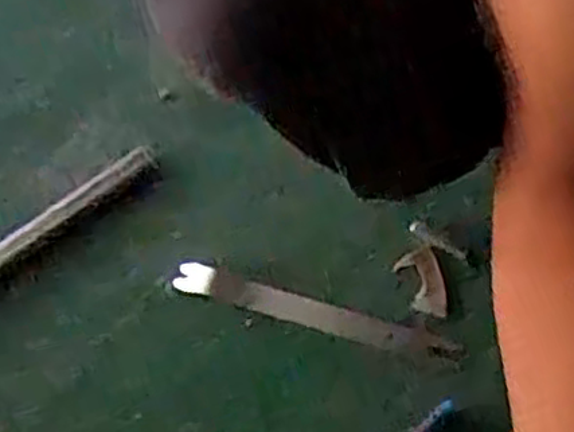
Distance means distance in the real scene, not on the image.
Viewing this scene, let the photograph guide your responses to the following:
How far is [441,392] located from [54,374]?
30.3 centimetres

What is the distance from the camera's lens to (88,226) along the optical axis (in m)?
0.737

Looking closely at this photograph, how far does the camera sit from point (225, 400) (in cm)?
70.6

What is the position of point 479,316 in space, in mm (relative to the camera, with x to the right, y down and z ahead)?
(150, 79, 677)

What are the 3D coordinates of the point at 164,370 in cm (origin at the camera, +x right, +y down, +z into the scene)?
(-9.5, 12.3, 71.4)

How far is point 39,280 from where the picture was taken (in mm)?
734

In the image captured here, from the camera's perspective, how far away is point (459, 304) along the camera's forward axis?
0.686 metres

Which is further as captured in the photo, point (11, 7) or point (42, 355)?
point (11, 7)

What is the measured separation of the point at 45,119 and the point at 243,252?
7.87 inches

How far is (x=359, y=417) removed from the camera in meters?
0.685

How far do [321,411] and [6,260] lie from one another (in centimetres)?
27.5

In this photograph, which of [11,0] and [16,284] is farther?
[11,0]

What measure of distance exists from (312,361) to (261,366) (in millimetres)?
41

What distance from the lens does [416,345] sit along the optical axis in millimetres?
689

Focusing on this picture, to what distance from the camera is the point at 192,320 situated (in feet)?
2.354

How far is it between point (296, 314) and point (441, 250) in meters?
0.127

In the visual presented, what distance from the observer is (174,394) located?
710 millimetres

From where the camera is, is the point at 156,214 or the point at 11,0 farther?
the point at 11,0

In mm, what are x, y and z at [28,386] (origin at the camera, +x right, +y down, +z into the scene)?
(-198, 134, 720)

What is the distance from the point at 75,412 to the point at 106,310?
8.2cm

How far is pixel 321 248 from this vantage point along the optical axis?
0.716 metres
